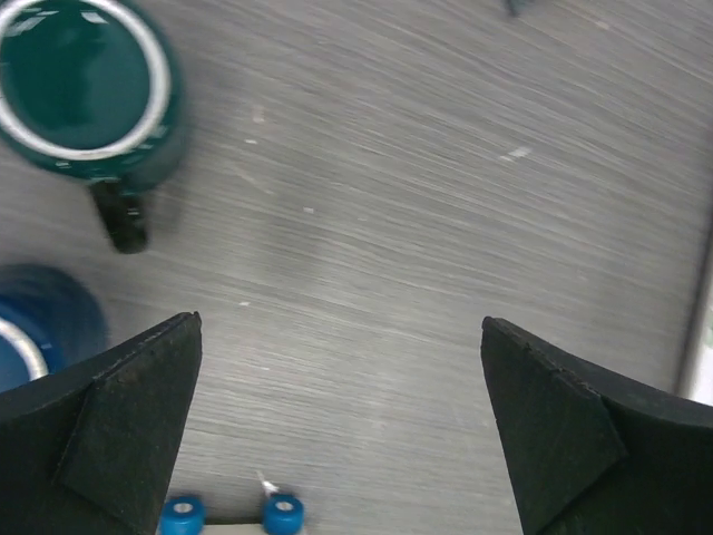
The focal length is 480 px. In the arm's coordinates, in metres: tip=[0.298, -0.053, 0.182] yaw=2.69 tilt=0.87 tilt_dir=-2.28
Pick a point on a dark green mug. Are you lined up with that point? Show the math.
Dark green mug: at (75, 69)
Spot straight below the gripper: (270, 287)
Gap right in the picture: about -0.091 m
Gap up in the picture: about 0.098 m
Picture right, in the arm's axes = (cos(yaw), sin(yaw)) = (cos(2.69), sin(2.69)) = (-0.900, 0.436)
Picture up, in the arm's axes = (-sin(yaw), cos(yaw)) = (-0.436, -0.900)
Move = gap right * picture right + gap up * picture up = -0.091 * (-0.900, 0.436) + 0.098 * (-0.436, -0.900) = (0.039, -0.128) m
New position = tip + move = (0.298, -0.053) + (0.039, -0.128) = (0.337, -0.181) m
Length of the move = sqrt(0.039^2 + (-0.128)^2) = 0.134 m
Lined up (within 0.02 m)? 0.134 >= 0.02, so no
